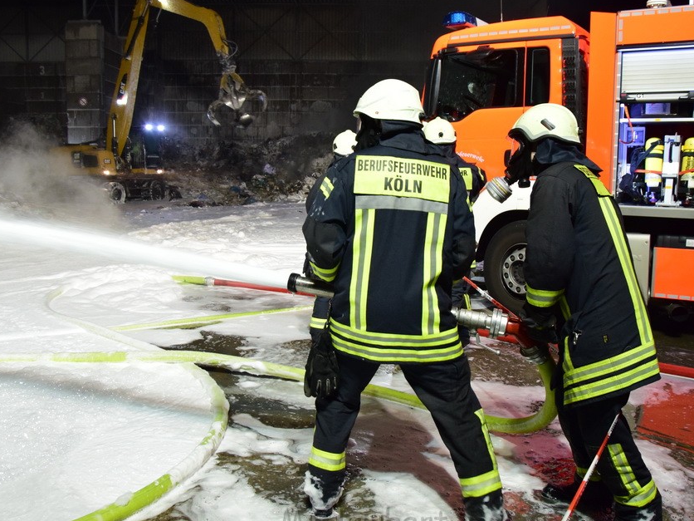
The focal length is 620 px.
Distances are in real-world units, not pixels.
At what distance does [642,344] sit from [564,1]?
1567cm

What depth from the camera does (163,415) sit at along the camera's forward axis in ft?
11.0

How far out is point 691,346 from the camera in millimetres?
5278

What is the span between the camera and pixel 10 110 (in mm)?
23490

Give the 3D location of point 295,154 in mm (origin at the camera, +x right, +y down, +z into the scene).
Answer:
(-1929, -4026, 23529)

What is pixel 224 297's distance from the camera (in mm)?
6700

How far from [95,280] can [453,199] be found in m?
5.38

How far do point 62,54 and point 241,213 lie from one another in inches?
539

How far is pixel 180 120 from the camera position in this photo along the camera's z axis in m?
24.3

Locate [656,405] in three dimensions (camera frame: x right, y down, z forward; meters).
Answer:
(1.94, 0.91, 3.85)

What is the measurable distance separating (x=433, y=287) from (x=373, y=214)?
0.36 metres

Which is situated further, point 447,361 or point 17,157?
point 17,157

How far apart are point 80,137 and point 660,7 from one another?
18.7 m

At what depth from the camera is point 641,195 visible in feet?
17.6

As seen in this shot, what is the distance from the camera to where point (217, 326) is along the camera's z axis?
17.9 ft

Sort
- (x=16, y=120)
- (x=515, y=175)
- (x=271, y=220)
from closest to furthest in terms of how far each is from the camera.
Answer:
(x=515, y=175) → (x=271, y=220) → (x=16, y=120)

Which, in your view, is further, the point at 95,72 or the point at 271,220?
the point at 95,72

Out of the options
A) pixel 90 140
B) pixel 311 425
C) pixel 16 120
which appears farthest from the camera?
pixel 16 120

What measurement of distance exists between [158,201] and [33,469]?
15.7 m

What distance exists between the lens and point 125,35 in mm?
22757

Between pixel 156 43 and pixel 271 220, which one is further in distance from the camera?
pixel 156 43

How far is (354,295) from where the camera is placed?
7.90 ft

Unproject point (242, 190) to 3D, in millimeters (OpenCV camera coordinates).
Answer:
(-3406, -2284, 20377)
